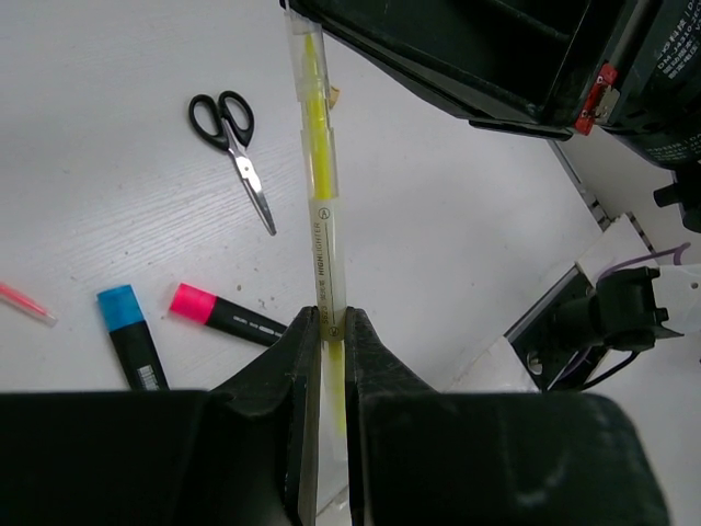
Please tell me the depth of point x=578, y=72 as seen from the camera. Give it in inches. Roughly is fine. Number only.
5
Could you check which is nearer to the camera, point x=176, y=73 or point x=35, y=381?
point x=35, y=381
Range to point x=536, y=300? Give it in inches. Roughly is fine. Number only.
23
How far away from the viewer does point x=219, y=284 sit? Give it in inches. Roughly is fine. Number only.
15
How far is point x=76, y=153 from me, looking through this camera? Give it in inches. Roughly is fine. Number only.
14
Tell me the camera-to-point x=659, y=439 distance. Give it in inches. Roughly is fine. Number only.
24
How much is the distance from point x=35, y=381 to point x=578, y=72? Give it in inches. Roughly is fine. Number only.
15
